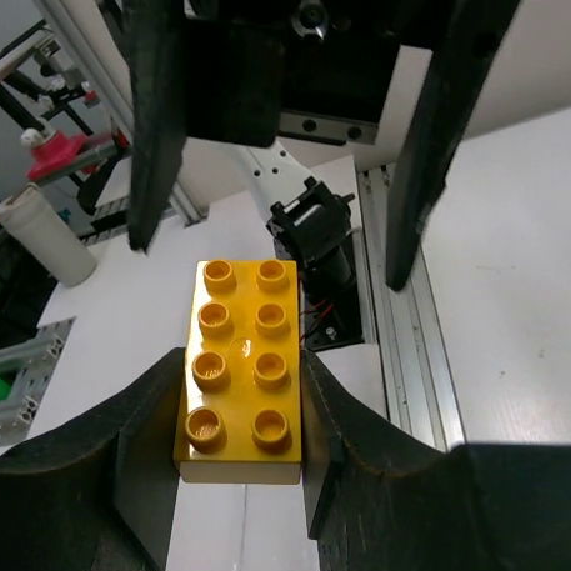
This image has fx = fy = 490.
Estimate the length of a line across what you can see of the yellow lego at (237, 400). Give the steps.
Actual span ≈ 6.5 cm
Opposite edges: (237, 261), (237, 482)
Apparent span = 482 - 261 = 221 px
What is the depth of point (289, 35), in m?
0.189
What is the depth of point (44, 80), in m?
1.297
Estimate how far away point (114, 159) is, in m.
1.339
